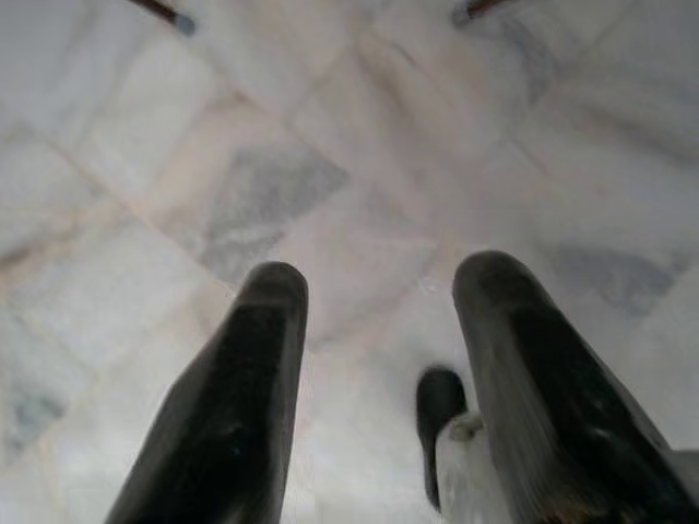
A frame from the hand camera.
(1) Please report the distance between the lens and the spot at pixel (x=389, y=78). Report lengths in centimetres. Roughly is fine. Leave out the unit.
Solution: 69
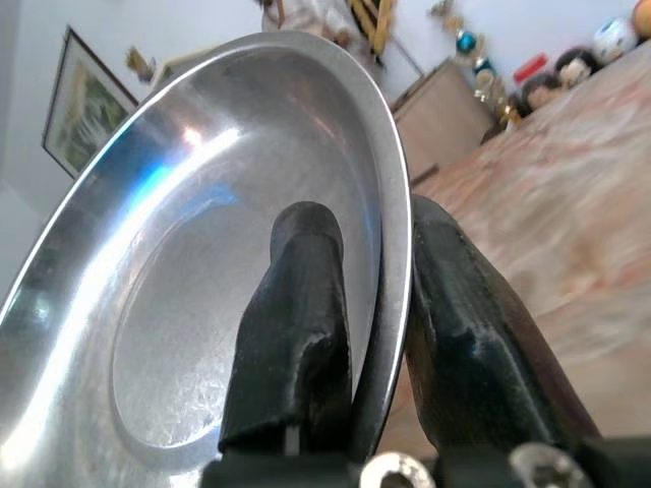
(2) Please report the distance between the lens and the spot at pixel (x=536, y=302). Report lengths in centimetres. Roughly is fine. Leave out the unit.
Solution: 36
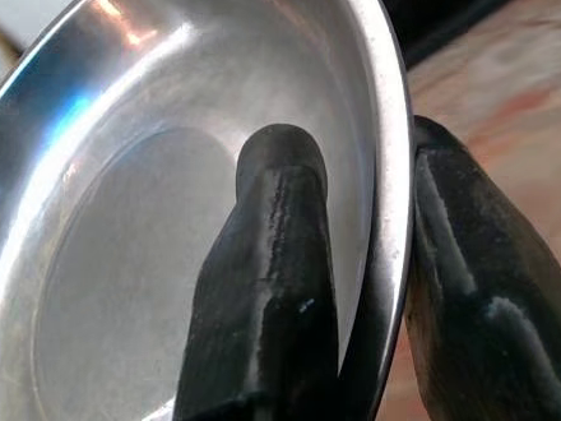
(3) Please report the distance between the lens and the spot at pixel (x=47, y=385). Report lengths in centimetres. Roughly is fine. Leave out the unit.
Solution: 16
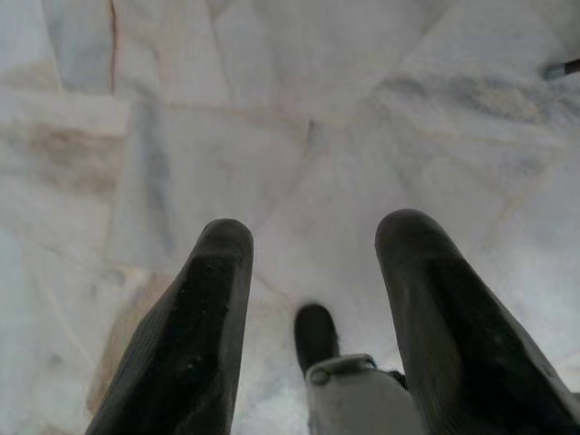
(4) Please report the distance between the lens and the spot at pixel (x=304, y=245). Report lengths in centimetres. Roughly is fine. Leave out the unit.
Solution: 66
